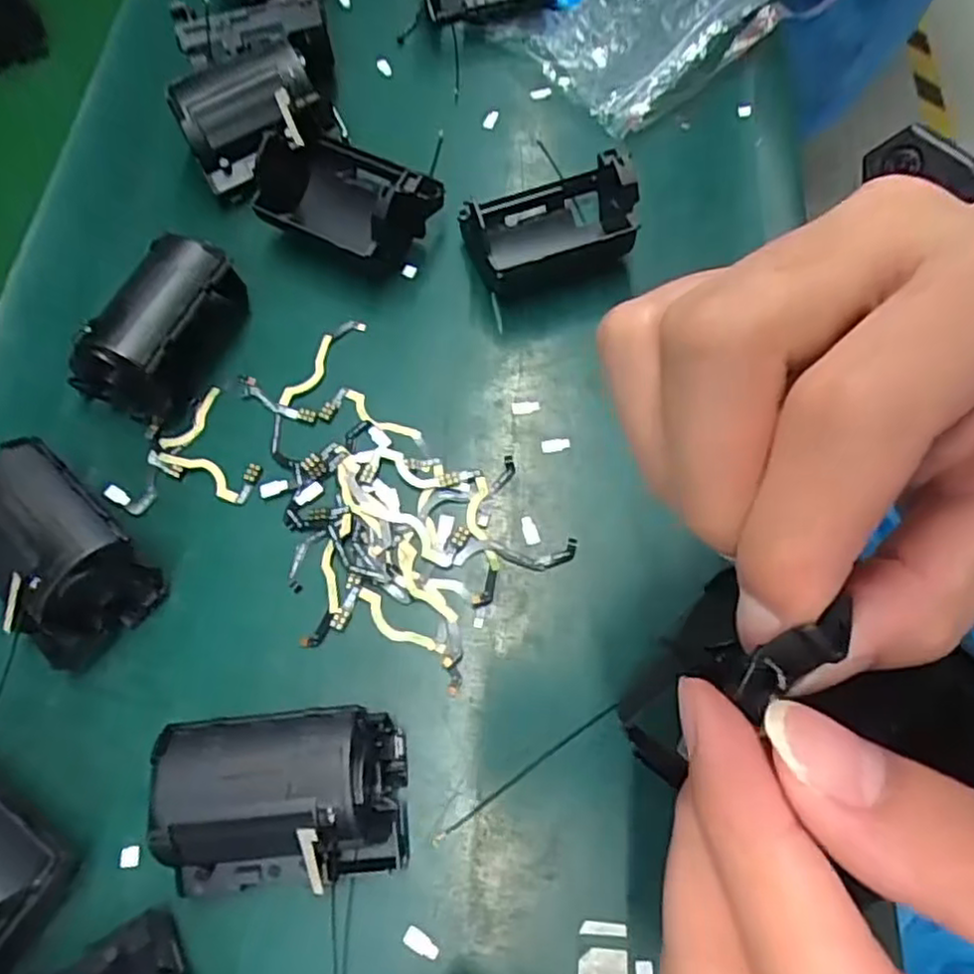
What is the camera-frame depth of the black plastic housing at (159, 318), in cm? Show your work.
Opposite edges: (217, 247), (108, 405)
Real size across the line of sight ~ 7.8 cm
Size in pixels = sqrt((217 - 108)**2 + (405 - 247)**2) = 192 px
Focal length ~ 710 px
Distance = focal length * real size / size in pixels = 710 * 7.8 / 192 = 28.8 cm
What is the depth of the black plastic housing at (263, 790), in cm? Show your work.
Opposite edges: (149, 804), (407, 804)
Real size across the line of sight ~ 8.1 cm
Size in pixels = 407 - 149 = 258 px
Distance = focal length * real size / size in pixels = 710 * 8.1 / 258 = 22.3 cm
